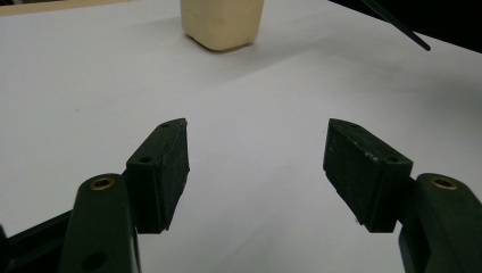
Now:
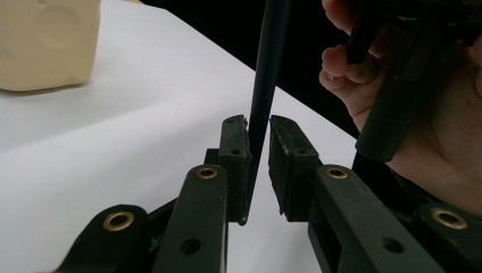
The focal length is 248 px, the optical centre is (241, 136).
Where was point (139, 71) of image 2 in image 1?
[281, 31]
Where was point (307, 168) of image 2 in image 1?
on the gripper
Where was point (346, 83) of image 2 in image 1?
out of view
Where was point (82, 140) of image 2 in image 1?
[265, 76]
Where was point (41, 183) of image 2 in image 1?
[253, 98]
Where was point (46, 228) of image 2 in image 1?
[266, 120]
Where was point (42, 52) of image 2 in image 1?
[236, 18]
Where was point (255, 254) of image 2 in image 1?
[415, 150]
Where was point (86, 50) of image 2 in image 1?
[257, 14]
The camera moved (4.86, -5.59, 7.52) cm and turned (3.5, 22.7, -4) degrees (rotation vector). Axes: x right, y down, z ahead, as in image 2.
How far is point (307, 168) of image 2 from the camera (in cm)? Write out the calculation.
In image 1: it moves with the camera, so can't triangulate
Depth by eye ≈ 8.1 cm
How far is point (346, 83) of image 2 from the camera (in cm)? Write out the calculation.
In image 1: out of view, so can't triangulate
Depth by eye ≈ 17.5 cm
